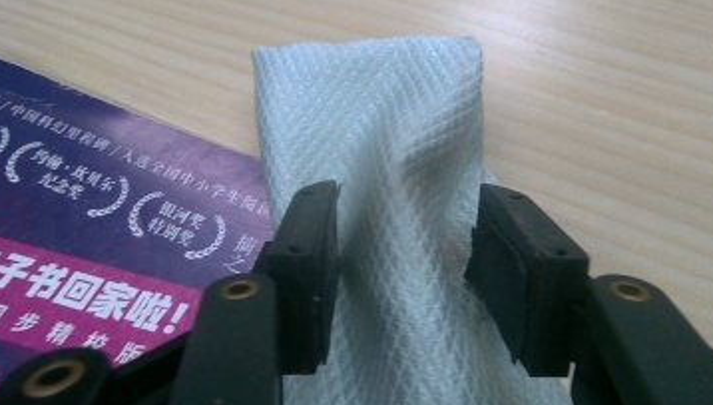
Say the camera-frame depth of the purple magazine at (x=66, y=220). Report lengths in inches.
I'd say 4.9in.

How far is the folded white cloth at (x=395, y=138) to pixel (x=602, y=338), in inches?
Approximately 2.3in.

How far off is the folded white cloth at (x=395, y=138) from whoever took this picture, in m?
Roughly 0.101m from the viewpoint.

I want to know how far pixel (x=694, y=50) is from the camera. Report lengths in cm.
It's roughly 15.6cm from the lens.

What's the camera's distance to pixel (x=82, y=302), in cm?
Its depth is about 11.3cm.

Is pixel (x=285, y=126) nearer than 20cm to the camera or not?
Yes.

